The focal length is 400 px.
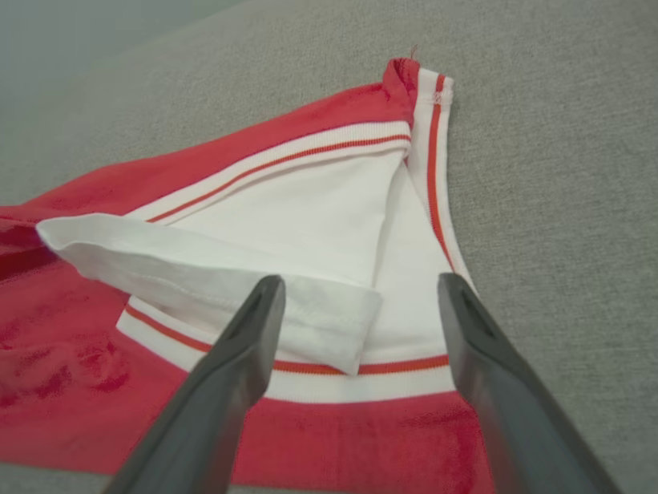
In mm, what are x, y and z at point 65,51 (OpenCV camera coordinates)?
(-562, -417, 855)

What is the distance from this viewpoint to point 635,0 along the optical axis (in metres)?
0.184

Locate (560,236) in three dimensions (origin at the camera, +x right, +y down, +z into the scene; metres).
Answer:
(0.084, -0.004, 0.140)

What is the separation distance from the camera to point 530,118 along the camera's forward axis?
16.9 centimetres

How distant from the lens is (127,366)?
17.7 centimetres

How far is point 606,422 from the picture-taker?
4.41 inches

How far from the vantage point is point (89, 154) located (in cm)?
30.9

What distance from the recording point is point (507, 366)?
75mm

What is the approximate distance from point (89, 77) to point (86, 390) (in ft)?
1.267

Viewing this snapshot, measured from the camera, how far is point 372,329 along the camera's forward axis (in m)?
0.137

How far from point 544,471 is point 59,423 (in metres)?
0.205

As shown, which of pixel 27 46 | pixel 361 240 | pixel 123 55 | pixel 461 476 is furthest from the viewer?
pixel 27 46

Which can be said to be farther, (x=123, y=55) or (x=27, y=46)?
(x=27, y=46)

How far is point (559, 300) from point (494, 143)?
75 millimetres

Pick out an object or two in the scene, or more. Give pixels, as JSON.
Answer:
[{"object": "striped band", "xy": [329, 381]}]

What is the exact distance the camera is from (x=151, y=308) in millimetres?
169

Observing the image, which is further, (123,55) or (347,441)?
(123,55)

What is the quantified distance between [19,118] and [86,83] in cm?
10.1
